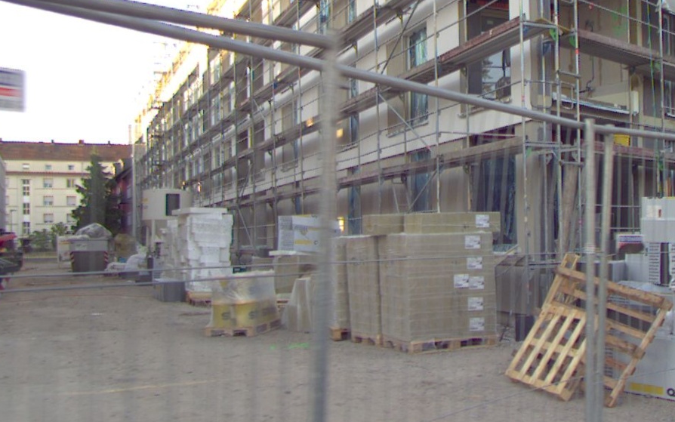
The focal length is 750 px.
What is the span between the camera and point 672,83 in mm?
17548

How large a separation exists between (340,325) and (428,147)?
29.0ft

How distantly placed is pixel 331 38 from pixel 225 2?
17.2 inches

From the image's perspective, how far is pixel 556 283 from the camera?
24.7ft

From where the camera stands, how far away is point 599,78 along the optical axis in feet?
56.4

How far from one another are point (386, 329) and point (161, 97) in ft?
183

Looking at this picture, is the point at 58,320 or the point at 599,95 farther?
the point at 599,95

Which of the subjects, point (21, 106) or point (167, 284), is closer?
point (21, 106)

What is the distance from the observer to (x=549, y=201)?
1396 centimetres

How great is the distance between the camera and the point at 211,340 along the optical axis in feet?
34.5

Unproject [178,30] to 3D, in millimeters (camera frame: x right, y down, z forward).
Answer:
(-399, -437, 1920)

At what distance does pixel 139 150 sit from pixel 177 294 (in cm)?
5547

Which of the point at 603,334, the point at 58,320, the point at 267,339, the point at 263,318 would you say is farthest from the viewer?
the point at 58,320

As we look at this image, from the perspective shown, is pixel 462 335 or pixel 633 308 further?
pixel 462 335

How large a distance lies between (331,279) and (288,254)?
12.5 feet

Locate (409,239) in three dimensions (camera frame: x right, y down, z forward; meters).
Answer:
(0.85, 0.32, 8.63)

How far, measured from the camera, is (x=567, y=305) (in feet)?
22.7

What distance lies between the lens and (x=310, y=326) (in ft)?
37.9

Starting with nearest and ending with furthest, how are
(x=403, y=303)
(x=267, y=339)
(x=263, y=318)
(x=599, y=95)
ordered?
(x=403, y=303) < (x=267, y=339) < (x=263, y=318) < (x=599, y=95)

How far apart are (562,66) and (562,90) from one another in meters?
2.30

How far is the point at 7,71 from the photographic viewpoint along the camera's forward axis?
167 cm

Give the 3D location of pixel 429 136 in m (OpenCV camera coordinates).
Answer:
(2.23, -1.72, 17.84)

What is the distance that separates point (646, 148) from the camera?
14.6 metres
